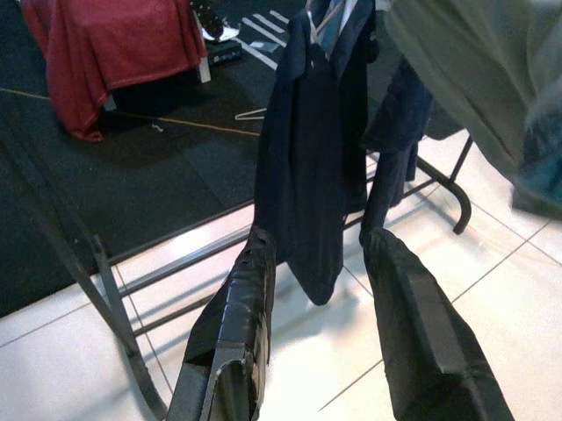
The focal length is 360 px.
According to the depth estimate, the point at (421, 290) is 73 millimetres from the camera.
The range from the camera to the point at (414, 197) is 1114 millimetres.
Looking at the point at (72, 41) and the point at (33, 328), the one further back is the point at (72, 41).
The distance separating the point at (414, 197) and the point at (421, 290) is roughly 1111 millimetres.
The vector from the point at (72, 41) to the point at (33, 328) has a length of 842 millimetres.
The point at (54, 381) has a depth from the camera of 737 millimetres.
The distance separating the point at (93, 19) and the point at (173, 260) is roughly 767 millimetres.
